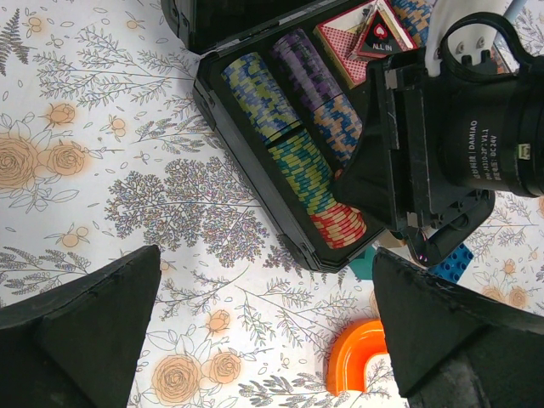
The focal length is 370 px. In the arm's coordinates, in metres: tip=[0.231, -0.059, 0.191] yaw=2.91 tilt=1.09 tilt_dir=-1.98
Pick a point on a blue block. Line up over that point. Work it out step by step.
Blue block: at (450, 269)
Where the gripper would land: (198, 265)
Offset right in the picture ≈ 0.274 m
Offset up in the picture ≈ -0.001 m
Picture right, in the arm's axes = (cos(yaw), sin(yaw)) = (cos(2.91), sin(2.91)) = (-0.973, 0.230)
Picture up, in the arm's axes = (-sin(yaw), cos(yaw)) = (-0.230, -0.973)
Move = offset right × picture right + offset up × picture up = 0.274 × (-0.973, 0.230) + (-0.001) × (-0.230, -0.973) = (-0.266, 0.064) m
Target = tip + move = (0.231, -0.059) + (-0.266, 0.064) = (-0.035, 0.005) m
Distance to move = √((-0.266)² + 0.064²) = 0.274 m
Lined up before moving (within 0.02 m)? 0.274 ≥ 0.02, so no
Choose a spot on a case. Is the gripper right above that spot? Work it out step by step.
Case: at (207, 23)
Where the gripper would land: (198, 265)
Offset right in the picture ≈ -0.013 m (as if seen from straight overhead; perspective puts the point's pixel right of the landing spot)
Offset up in the picture ≈ 0.176 m
Picture right, in the arm's axes = (cos(yaw), sin(yaw)) = (cos(2.91), sin(2.91)) = (-0.973, 0.230)
Picture up, in the arm's axes = (-sin(yaw), cos(yaw)) = (-0.230, -0.973)
Move = offset right × picture right + offset up × picture up = -0.013 × (-0.973, 0.230) + 0.176 × (-0.230, -0.973) = (-0.028, -0.174) m
Target = tip + move = (0.231, -0.059) + (-0.028, -0.174) = (0.203, -0.233) m
Distance to move = √((-0.028)² + (-0.174)²) = 0.176 m
Lined up (within 0.02 m)? 0.176 ≥ 0.02, so no
